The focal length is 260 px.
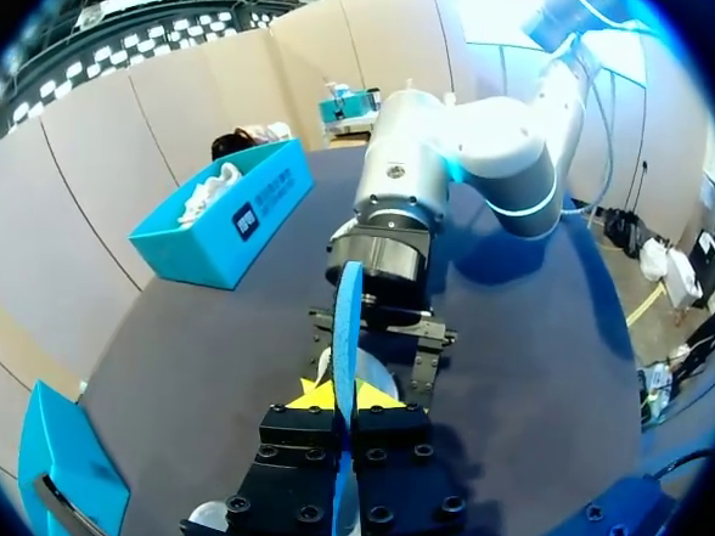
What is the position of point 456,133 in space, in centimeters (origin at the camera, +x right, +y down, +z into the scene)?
(9.9, -13.4, 21.6)

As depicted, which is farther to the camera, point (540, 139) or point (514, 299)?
point (514, 299)

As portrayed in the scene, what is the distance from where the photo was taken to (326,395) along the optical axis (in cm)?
9.6

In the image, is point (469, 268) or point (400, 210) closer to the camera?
point (400, 210)

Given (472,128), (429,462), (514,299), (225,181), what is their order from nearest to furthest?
(429,462) → (472,128) → (514,299) → (225,181)

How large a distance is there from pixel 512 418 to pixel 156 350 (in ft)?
1.77

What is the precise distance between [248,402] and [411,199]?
0.29 m

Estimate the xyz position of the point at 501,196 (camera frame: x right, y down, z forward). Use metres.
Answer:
(0.146, -0.074, 0.224)

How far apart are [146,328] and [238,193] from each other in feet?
1.10

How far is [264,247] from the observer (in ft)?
1.58

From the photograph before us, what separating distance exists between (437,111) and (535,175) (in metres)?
0.14

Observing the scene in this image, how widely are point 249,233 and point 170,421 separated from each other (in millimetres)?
346

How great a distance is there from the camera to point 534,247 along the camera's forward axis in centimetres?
35.0

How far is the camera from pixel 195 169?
1.73 m

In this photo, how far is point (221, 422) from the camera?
24.1 cm

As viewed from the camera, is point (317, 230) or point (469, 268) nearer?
point (469, 268)

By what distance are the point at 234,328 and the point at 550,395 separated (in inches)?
16.83

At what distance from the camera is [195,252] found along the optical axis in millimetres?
353

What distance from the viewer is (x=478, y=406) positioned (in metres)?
0.21

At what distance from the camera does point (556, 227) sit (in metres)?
0.37

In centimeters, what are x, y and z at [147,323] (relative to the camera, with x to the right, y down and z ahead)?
(-43.4, 11.0, 39.2)

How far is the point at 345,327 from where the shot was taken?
96mm

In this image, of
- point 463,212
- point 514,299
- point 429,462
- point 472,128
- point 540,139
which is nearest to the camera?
point 429,462
